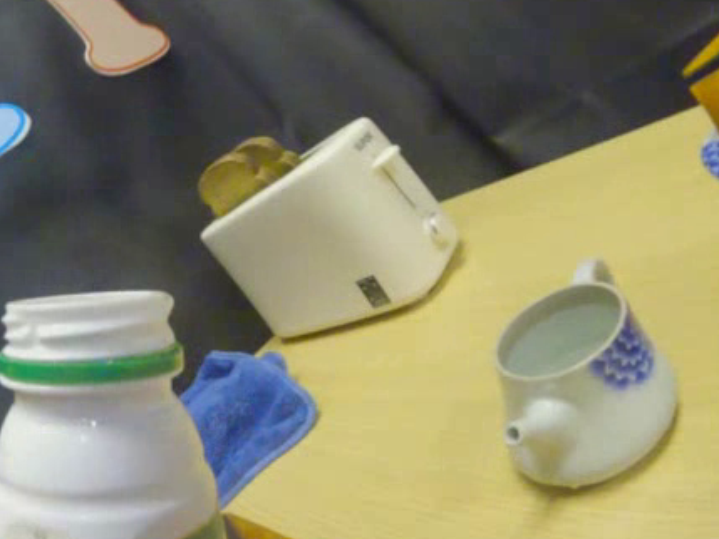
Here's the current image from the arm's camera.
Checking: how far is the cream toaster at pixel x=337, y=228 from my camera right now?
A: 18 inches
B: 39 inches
A: 18 inches
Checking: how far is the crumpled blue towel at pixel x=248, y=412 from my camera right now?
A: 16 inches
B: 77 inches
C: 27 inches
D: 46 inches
A: 16 inches
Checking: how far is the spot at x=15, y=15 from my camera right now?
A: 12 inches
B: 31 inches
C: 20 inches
C: 20 inches
